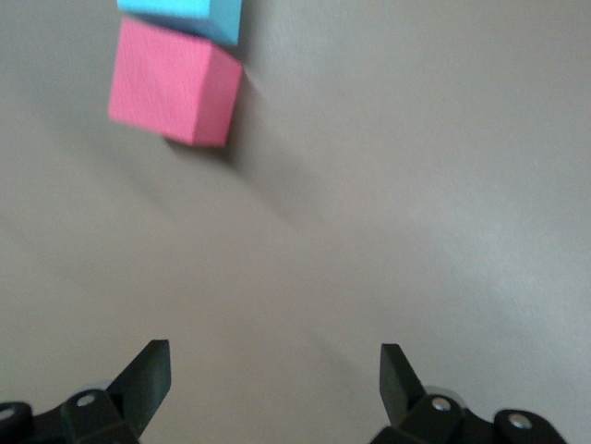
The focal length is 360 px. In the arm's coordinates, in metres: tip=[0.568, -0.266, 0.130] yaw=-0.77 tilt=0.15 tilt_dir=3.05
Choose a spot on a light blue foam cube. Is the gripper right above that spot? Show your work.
Light blue foam cube: at (210, 18)
Where the gripper would land: (305, 271)
Offset right in the image ≈ -0.050 m
Offset up in the image ≈ 0.175 m
Image right, in the arm's axes = (cos(yaw), sin(yaw)) = (cos(-0.77), sin(-0.77)) = (0.718, -0.696)
Image up, in the arm's axes = (-sin(yaw), cos(yaw)) = (0.696, 0.718)
Move = offset right × image right + offset up × image up = -0.050 × (0.718, -0.696) + 0.175 × (0.696, 0.718) = (0.086, 0.160) m
Goal = tip + move = (0.568, -0.266) + (0.086, 0.160) = (0.654, -0.106) m
Length of the move = √(0.086² + 0.160²) = 0.182 m
Lined up (within 0.02 m)? 0.182 ≥ 0.02, so no
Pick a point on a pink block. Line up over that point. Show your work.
Pink block: at (175, 80)
Where the gripper would land: (305, 271)
Offset right in the image ≈ -0.071 m
Offset up in the image ≈ 0.140 m
Image right, in the arm's axes = (cos(yaw), sin(yaw)) = (cos(-0.77), sin(-0.77)) = (0.718, -0.696)
Image up, in the arm's axes = (-sin(yaw), cos(yaw)) = (0.696, 0.718)
Move = offset right × image right + offset up × image up = -0.071 × (0.718, -0.696) + 0.140 × (0.696, 0.718) = (0.046, 0.150) m
Goal = tip + move = (0.568, -0.266) + (0.046, 0.150) = (0.614, -0.116) m
Length of the move = √(0.046² + 0.150²) = 0.157 m
Already lined up (within 0.02 m)? 0.157 ≥ 0.02, so no
